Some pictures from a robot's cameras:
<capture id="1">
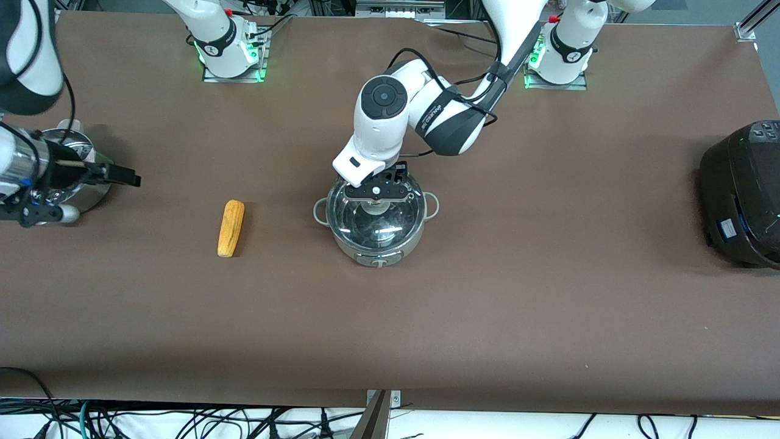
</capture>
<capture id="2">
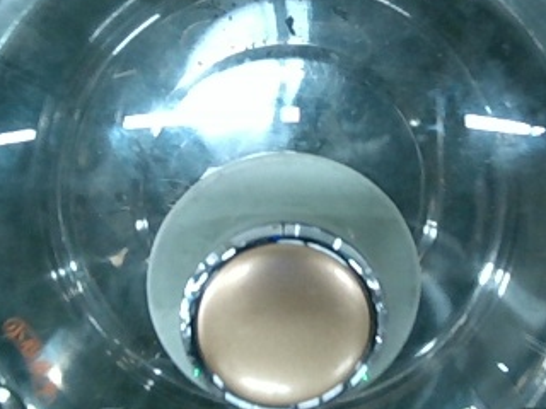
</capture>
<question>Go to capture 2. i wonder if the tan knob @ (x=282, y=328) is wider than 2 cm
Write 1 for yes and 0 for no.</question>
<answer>1</answer>
